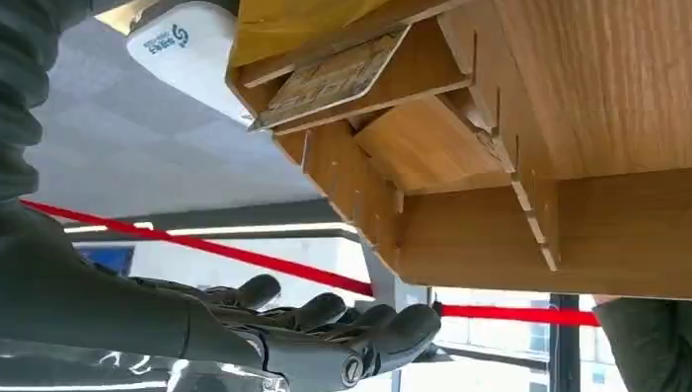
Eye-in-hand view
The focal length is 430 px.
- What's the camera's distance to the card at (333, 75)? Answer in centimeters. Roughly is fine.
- 15 cm
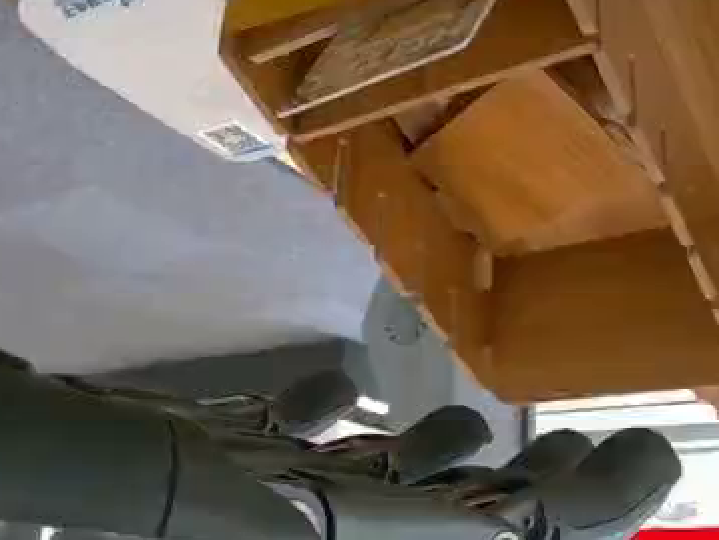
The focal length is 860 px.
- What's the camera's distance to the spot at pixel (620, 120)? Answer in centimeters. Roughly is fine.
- 24 cm
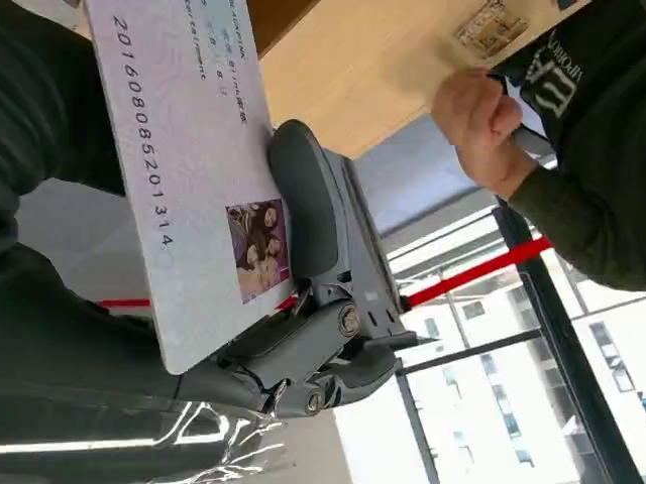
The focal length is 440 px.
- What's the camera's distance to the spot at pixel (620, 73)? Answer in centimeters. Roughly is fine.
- 71 cm
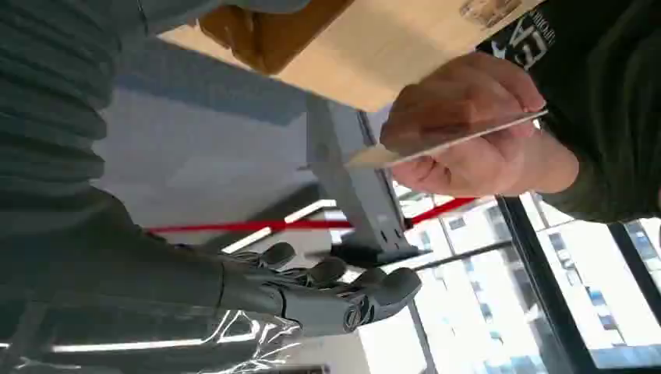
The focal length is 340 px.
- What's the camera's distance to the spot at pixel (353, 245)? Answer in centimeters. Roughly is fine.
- 130 cm
